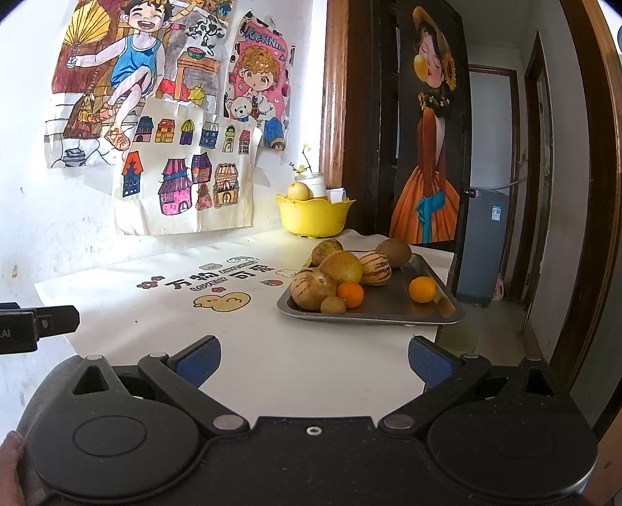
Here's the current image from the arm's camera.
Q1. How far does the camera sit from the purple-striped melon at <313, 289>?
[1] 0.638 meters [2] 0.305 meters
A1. 2

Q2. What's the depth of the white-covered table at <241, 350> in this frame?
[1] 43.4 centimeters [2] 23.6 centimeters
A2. 2

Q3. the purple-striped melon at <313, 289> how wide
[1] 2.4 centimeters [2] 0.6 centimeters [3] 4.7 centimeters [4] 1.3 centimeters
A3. 3

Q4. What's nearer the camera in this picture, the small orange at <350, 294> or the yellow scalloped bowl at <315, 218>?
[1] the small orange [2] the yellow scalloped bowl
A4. 1

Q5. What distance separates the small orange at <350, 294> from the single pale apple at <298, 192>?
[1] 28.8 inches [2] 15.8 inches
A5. 2

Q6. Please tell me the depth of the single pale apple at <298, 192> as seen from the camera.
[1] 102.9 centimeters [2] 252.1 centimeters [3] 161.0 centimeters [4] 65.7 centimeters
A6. 4

